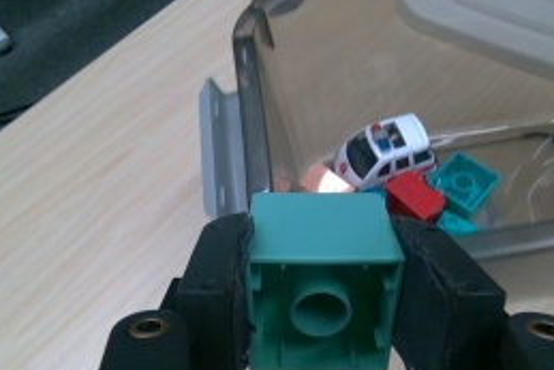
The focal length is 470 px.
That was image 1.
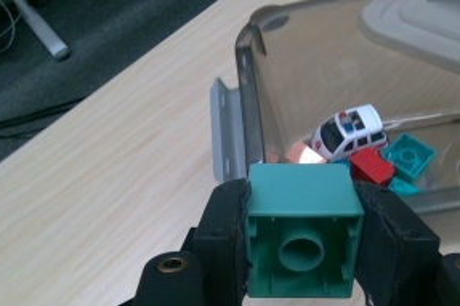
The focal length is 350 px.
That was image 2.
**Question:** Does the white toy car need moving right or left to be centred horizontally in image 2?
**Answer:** left

